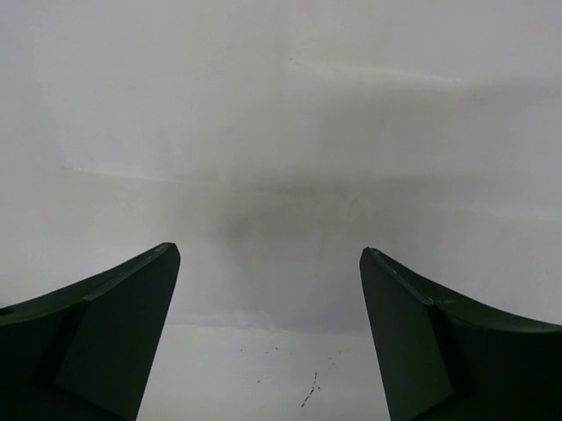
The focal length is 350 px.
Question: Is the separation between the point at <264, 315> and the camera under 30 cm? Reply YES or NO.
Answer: YES

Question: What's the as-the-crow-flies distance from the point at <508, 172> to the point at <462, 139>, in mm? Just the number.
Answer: 31

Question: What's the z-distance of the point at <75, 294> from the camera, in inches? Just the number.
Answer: 3.5

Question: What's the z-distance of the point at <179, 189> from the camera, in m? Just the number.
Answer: 0.205

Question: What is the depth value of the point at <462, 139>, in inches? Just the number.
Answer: 7.2

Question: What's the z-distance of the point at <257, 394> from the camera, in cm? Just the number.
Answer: 32.2

